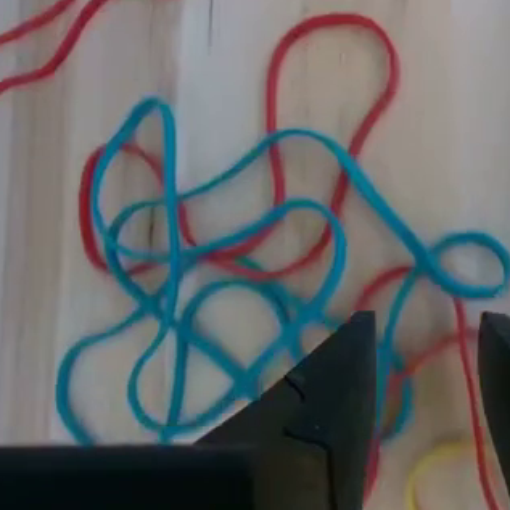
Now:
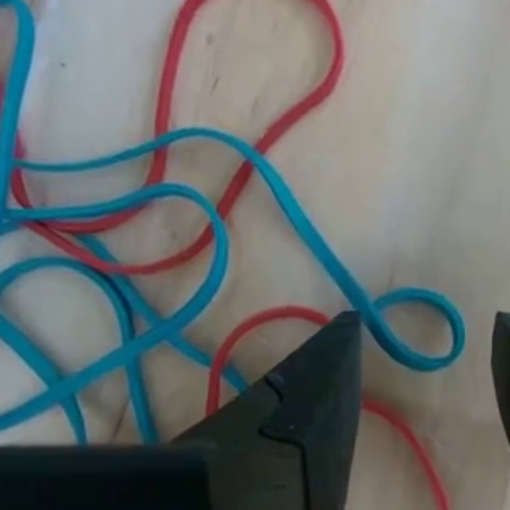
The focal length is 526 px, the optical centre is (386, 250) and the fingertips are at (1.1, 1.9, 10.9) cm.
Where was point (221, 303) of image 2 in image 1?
[346, 280]
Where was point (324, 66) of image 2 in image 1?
[384, 75]
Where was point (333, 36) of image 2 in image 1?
[387, 50]
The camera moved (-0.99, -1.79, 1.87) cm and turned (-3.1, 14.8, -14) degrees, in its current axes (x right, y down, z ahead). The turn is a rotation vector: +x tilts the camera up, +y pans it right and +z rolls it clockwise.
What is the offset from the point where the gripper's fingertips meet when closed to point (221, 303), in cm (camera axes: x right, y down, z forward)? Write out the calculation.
In image 1: (346, 280)
Lens distortion: small
With the camera's turn undone = (346, 280) rotated by (3.1, -14.8, 14) degrees = (202, 224)
Parallax in y = 224 - 303 = -79 px
Pixels from centre = 224 - 250 = -26 px
Depth = (focal length × move down - pixels from centre × move ahead) / parallax = (526 × (-1.79) - (-26) × 1.87) / (-79) = (-941.54 - (-48.62)) / (-79) = -892.92 / (-79) = 11.3 cm
Right of the camera = (x - centre x) × depth / focal length = (221 - 386) × 11.3 / 526 = -3.5 cm
Down from the camera = (y - centre y) × depth / focal length = (303 - 250) × 11.3 / 526 = 1.1 cm
From the fingertips = (right, down, depth) - fingertips = (-3.5, 1.1, 11.3) - (1.1, 1.9, 10.9) = (-4.6, -0.8, 0.4) cm
Would closing now pinch that exact spot? maybe
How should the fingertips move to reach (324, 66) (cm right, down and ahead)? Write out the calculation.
In image 1: (384, 75)
Lens distortion: small
With the camera's turn undone = (384, 75) rotated by (3.1, -14.8, 14) degrees = (294, 26)
Parallax in y = 26 - 66 = -40 px
Pixels from centre = 26 - 250 = -224 px
Depth = (focal length × move down - pixels from centre × move ahead) / parallax = (526 × (-1.79) - (-224) × 1.87) / (-40) = (-941.54 - (-418.88)) / (-40) = -522.66 / (-40) = 13.1 cm
Right of the camera = (x - centre x) × depth / focal length = (324 - 386) × 13.1 / 526 = -1.5 cm
Down from the camera = (y - centre y) × depth / focal length = (66 - 250) × 13.1 / 526 = -4.6 cm
From the fingertips = (right, down, depth) - fingertips = (-1.5, -4.6, 13.1) - (1.1, 1.9, 10.9) = (-2.6, -6.5, 2.2) cm
Would closing now pinch that exact spot? no
